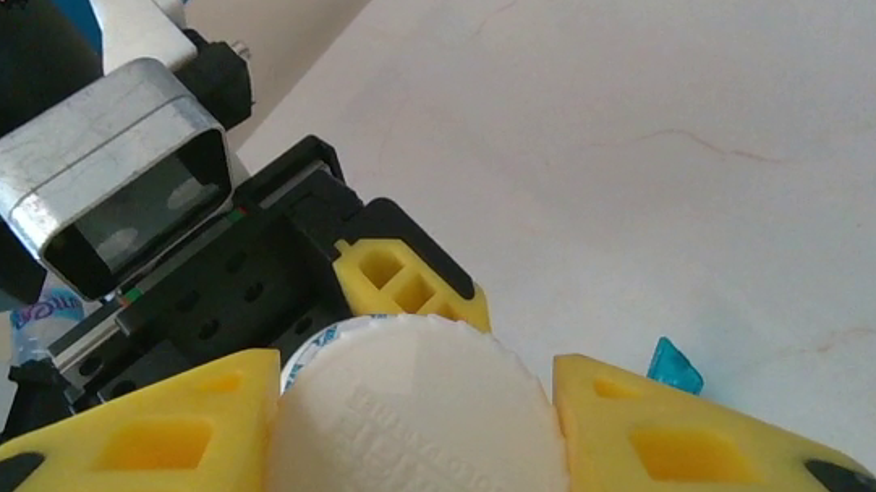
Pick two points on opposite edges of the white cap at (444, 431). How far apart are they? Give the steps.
Physical size ≈ 3.5 cm
Endpoints: (274, 431), (559, 431)
Apparent size = 559 - 274 = 285 px
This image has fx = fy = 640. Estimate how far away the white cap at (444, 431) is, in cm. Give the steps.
Depth = focal length × physical size / apparent size = 640 × 3.5 / 285 = 7.9 cm
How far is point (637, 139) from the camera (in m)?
0.424
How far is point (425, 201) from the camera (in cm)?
50.8
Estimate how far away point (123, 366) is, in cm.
17.0
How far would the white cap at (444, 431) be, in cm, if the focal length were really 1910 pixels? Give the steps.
Depth = focal length × physical size / apparent size = 1910 × 3.5 / 285 = 23.5 cm
